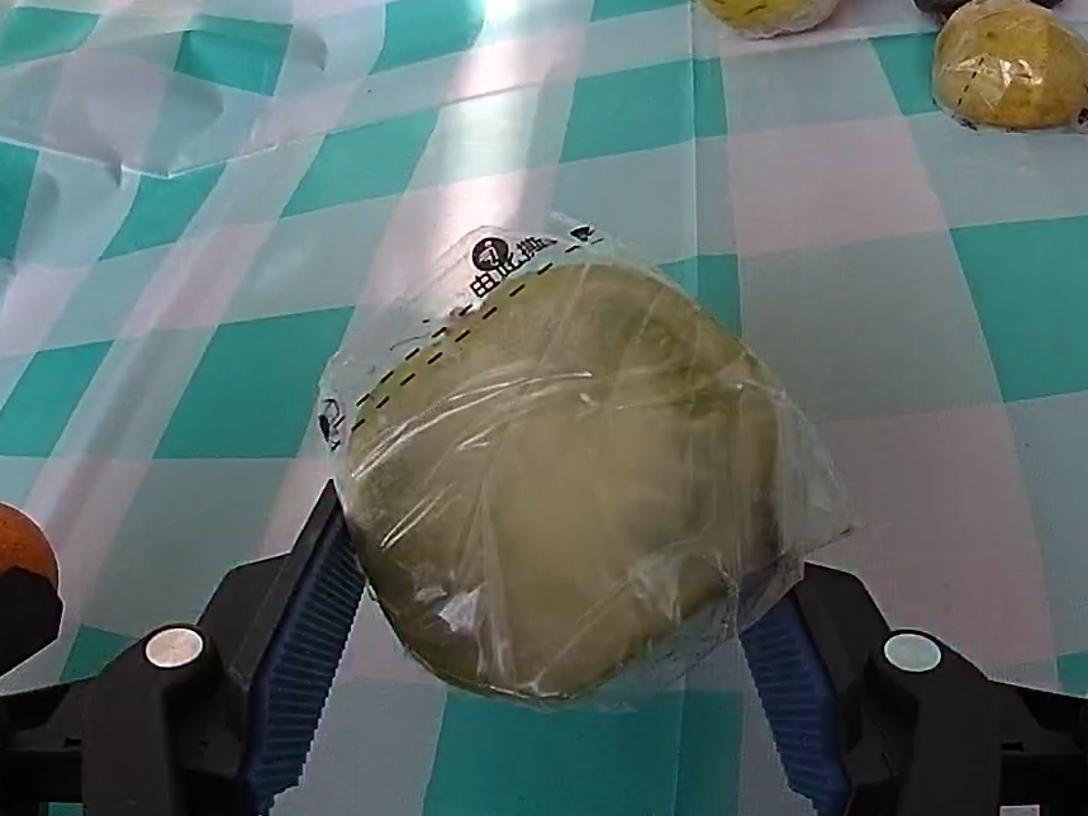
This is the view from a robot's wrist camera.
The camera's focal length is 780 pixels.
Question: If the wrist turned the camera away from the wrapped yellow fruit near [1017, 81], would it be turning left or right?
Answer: left

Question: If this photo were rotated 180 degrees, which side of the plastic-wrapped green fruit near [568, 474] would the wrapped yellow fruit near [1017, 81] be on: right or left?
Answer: left

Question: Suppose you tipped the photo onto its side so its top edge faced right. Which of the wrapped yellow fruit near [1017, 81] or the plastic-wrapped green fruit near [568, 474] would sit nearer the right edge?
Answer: the wrapped yellow fruit

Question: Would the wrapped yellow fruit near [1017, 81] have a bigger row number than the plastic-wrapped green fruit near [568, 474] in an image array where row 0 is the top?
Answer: no

